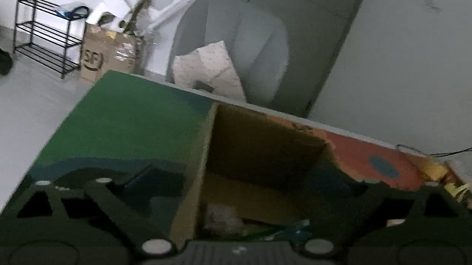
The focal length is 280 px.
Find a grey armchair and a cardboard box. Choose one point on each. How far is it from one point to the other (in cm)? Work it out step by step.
Grey armchair: at (254, 36), depth: about 115.3 cm
Cardboard box: at (106, 49), depth: about 162.8 cm
Offset across the image: about 92.5 cm
Depth offset = 162.8 - 115.3 = 47.5 cm
Distance = sqrt(offset across the image^2 + depth offset^2) = sqrt(92.5^2 + 47.5^2) = 104.0 cm
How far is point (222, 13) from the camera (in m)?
1.120
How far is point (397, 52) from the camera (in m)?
1.419
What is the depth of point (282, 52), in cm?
111.8
